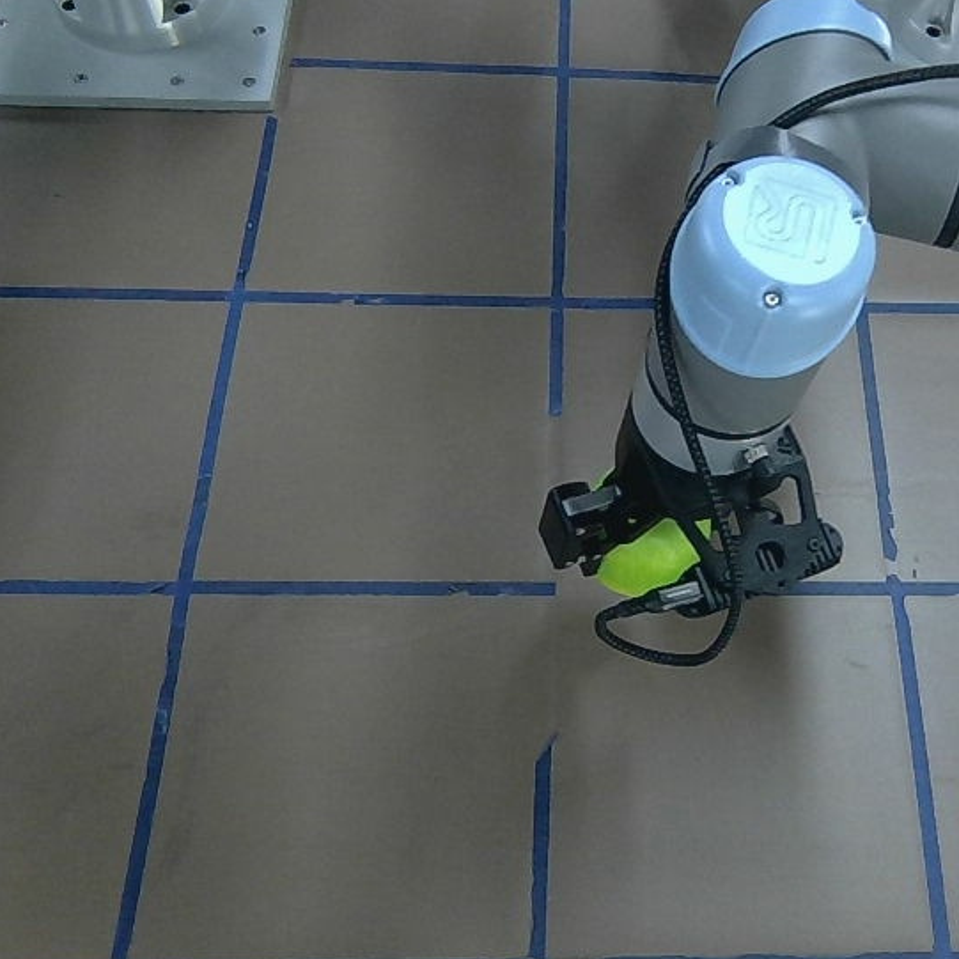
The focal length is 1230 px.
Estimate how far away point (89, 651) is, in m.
0.815
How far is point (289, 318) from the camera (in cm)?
95.0
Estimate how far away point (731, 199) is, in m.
0.473
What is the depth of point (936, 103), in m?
0.532
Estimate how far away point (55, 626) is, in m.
0.824
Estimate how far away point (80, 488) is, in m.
0.870
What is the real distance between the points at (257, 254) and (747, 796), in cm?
56.1
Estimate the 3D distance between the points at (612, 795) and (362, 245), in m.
0.474
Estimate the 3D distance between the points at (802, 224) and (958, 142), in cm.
10.2
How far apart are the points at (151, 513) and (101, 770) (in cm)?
17.7
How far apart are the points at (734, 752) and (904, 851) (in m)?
0.122
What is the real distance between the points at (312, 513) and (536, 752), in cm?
23.4
